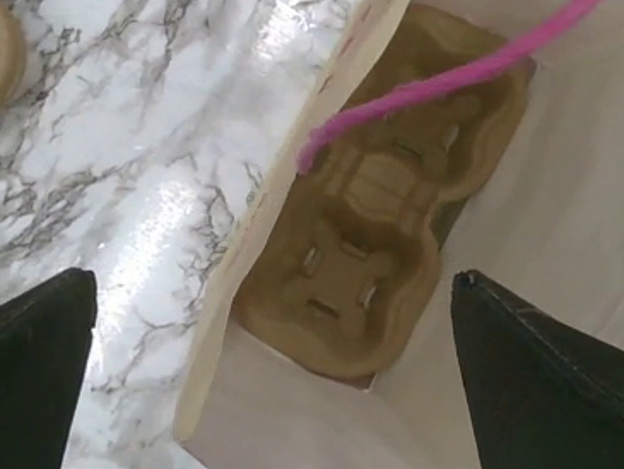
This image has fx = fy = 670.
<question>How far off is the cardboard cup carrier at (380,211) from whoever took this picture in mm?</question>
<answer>approx. 387 millimeters</answer>
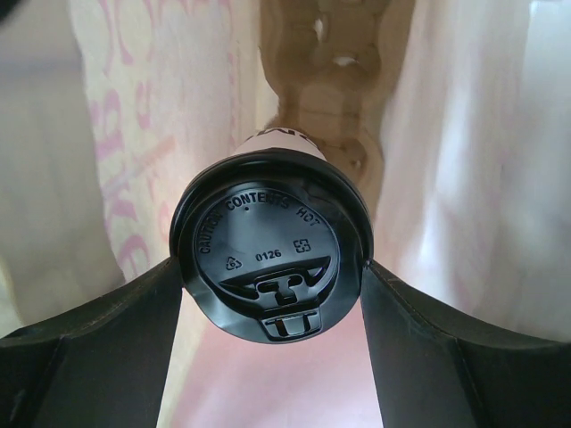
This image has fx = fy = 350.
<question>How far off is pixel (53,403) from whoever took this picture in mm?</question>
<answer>approx. 64 millimeters</answer>
